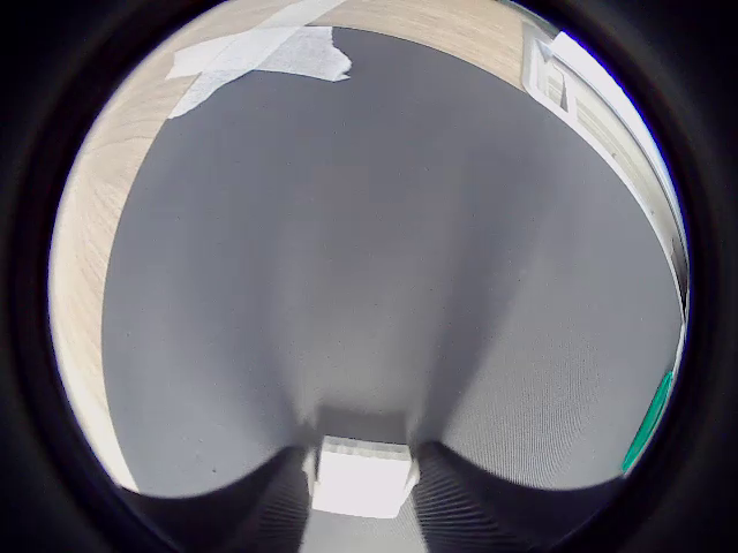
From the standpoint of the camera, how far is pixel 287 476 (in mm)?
62

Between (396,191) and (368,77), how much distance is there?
39mm

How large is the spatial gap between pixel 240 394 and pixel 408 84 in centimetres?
9.9

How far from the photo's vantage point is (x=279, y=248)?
0.076m

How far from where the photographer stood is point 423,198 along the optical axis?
0.249ft

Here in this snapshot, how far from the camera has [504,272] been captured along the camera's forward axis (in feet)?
0.251

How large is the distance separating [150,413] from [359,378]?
0.083 m

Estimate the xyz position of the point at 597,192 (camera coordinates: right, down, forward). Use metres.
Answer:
(0.078, -0.032, 0.076)

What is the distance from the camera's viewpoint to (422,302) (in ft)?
0.251

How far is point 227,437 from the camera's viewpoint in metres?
0.077

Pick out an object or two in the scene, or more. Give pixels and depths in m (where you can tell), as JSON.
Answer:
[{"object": "lid", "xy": [650, 421]}, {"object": "white terminal", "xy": [363, 483], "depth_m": 0.061}]

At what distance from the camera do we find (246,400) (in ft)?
0.251

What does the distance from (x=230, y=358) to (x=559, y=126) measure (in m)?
0.127

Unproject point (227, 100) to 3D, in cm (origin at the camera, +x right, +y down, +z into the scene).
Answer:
(-4.6, -5.9, 7.4)

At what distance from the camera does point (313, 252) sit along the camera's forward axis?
0.076 m
